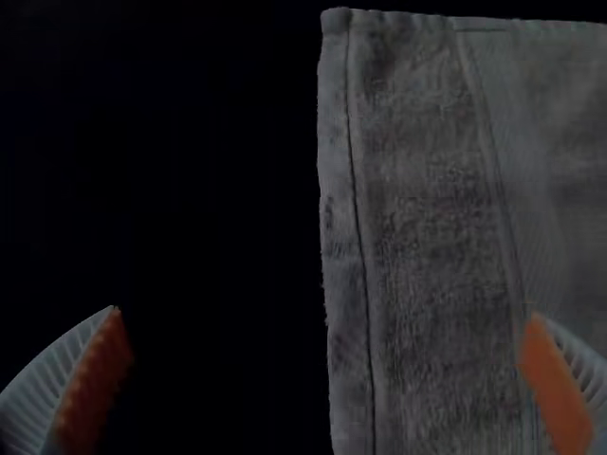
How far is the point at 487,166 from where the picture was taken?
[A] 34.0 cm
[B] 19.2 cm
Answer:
B
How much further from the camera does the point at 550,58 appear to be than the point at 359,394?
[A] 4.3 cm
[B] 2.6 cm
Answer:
A
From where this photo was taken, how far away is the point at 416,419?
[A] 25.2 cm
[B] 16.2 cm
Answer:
B
